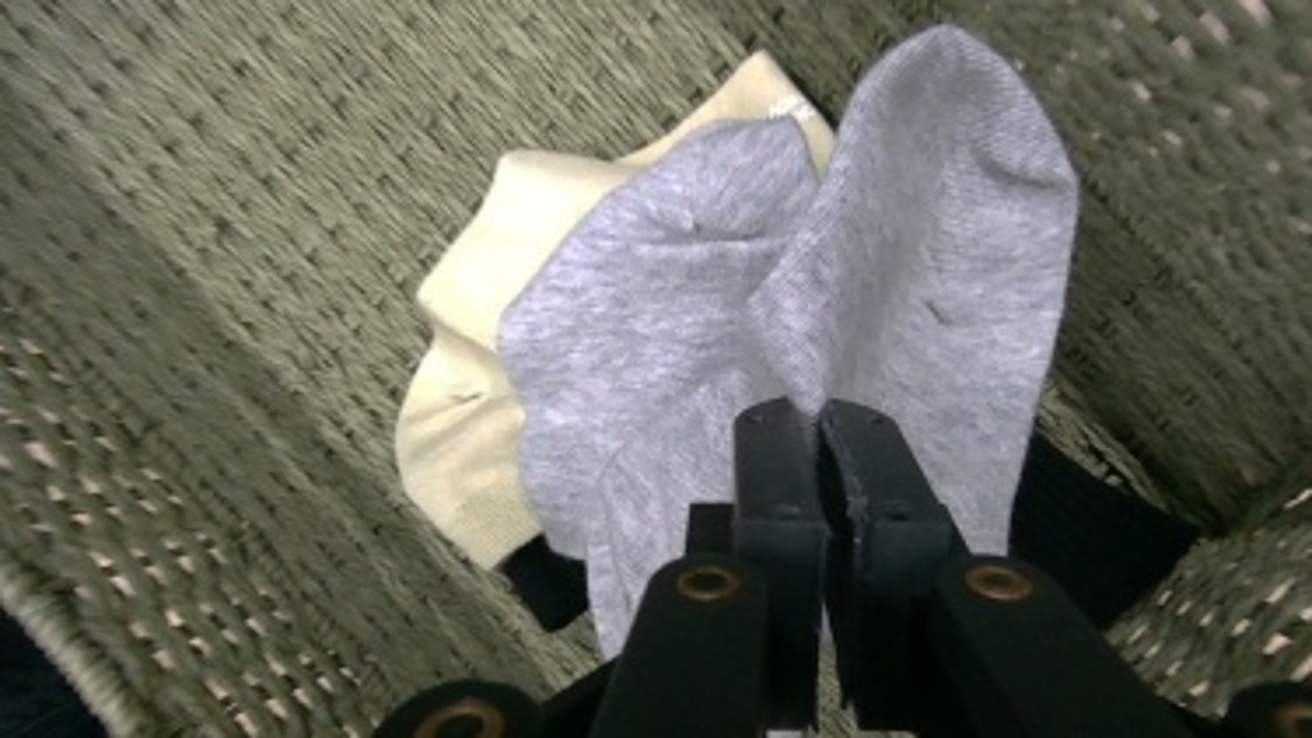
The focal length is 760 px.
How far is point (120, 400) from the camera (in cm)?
22.8
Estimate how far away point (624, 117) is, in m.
0.21
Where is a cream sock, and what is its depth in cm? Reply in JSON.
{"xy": [456, 417], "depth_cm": 20.0}
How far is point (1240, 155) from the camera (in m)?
0.15
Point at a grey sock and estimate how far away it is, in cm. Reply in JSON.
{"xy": [701, 330], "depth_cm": 16.0}
